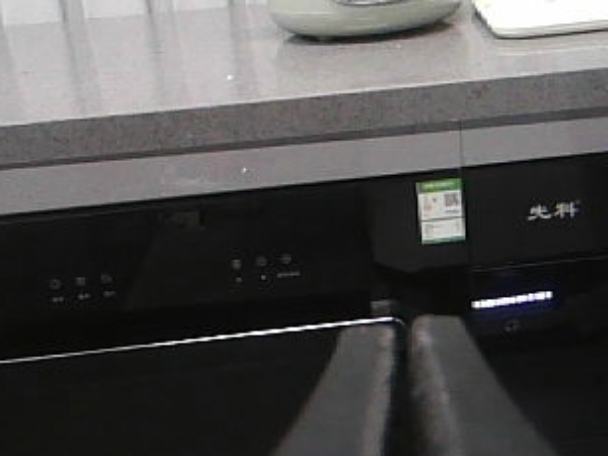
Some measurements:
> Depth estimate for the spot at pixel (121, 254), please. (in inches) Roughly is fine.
The spot at pixel (121, 254) sits about 39 in away.
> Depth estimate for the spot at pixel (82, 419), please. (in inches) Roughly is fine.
The spot at pixel (82, 419) sits about 41 in away.
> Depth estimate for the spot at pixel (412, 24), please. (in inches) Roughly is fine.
The spot at pixel (412, 24) sits about 44 in away.
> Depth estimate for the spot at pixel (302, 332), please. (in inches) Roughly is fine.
The spot at pixel (302, 332) sits about 39 in away.
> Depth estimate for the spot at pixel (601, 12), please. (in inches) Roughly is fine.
The spot at pixel (601, 12) sits about 43 in away.
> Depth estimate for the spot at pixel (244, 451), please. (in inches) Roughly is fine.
The spot at pixel (244, 451) sits about 42 in away.
